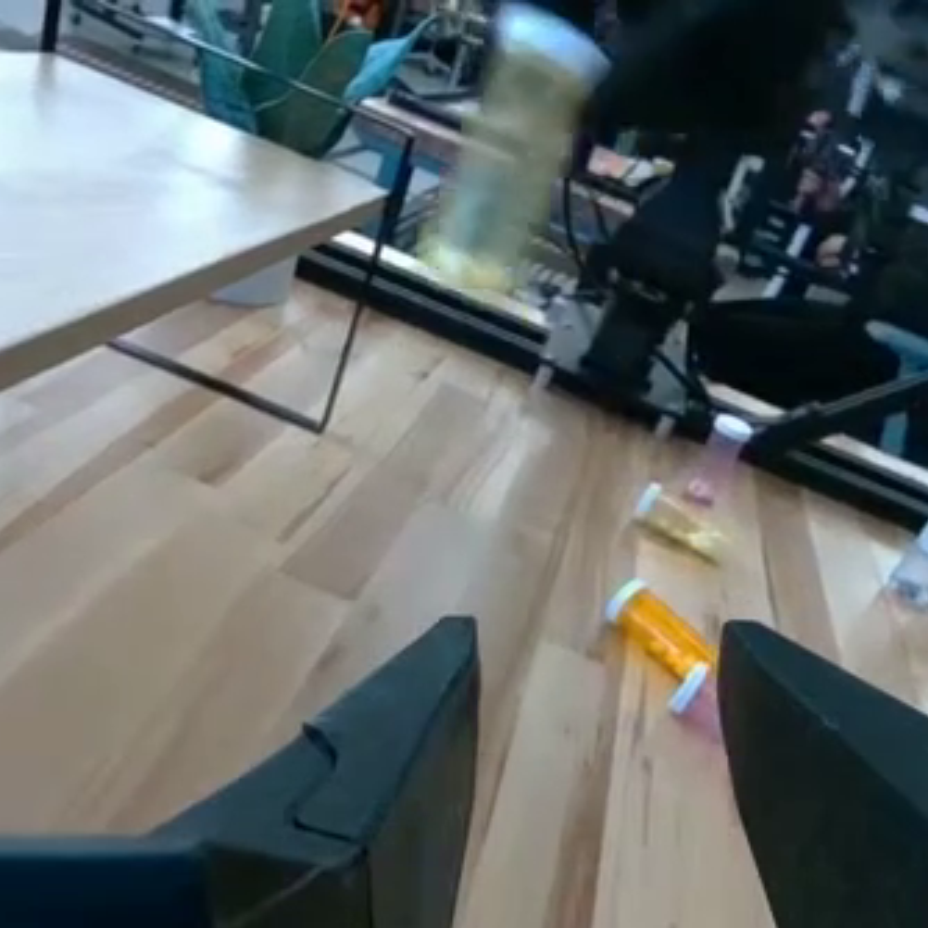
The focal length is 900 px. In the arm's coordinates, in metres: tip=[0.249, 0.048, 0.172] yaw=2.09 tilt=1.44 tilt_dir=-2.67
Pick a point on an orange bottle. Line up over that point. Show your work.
Orange bottle: pixel (634, 612)
Going straight down, the gripper lands: below the picture
Offset right in the picture ≈ 0.106 m
Offset up in the picture ≈ 0.300 m
Picture right, in the arm's axes = (cos(yaw), sin(yaw)) = (cos(2.09), sin(2.09)) = (-0.496, 0.868)
Picture up, in the arm's axes = (-sin(yaw), cos(yaw)) = (-0.868, -0.496)
Move = offset right * picture right + offset up * picture up = 0.106 * (-0.496, 0.868) + 0.300 * (-0.868, -0.496) = (-0.313, -0.057) m
Goal = tip + move = (0.249, 0.048) + (-0.313, -0.057) = (-0.064, -0.009) m
Distance to move = sqrt((-0.313)^2 + (-0.057)^2) = 0.318 m
Lined up already (within 0.02 m)? 0.318 >= 0.02, so no
